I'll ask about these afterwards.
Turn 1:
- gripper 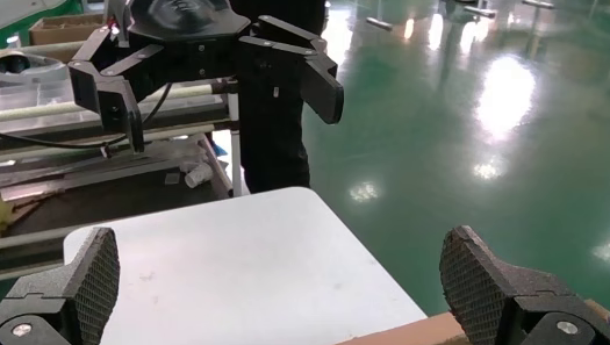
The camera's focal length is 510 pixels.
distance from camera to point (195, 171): 61 in
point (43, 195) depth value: 59 in
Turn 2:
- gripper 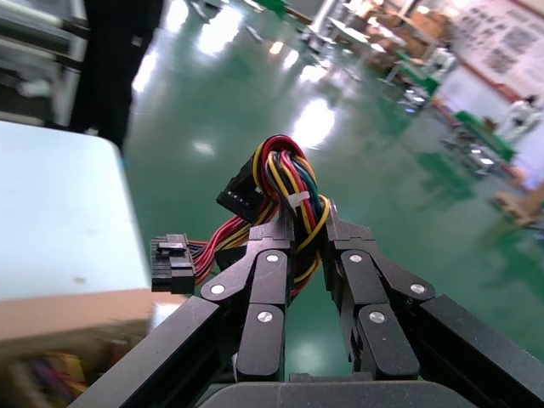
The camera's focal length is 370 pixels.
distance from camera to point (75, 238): 28 in
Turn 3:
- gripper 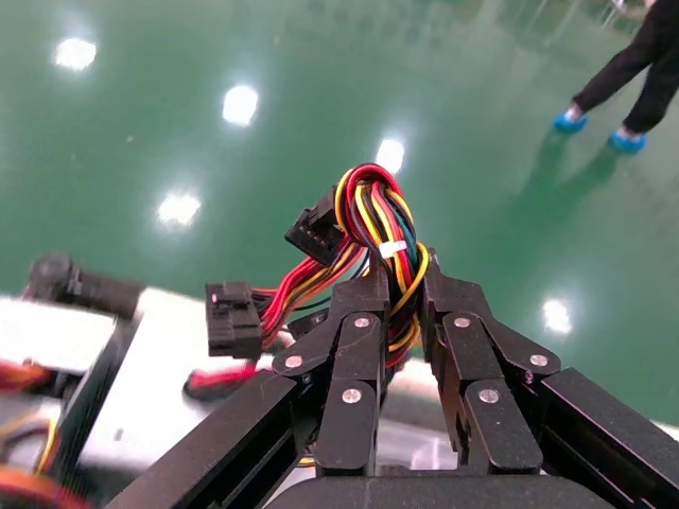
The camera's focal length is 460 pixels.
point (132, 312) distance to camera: 14 in
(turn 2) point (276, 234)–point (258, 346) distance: 2 in
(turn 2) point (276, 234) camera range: 5 in
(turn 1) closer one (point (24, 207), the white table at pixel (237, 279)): The white table at pixel (237, 279)
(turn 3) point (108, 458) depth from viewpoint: 9 in
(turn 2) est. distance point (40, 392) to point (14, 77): 54 in
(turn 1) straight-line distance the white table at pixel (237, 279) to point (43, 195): 38 in
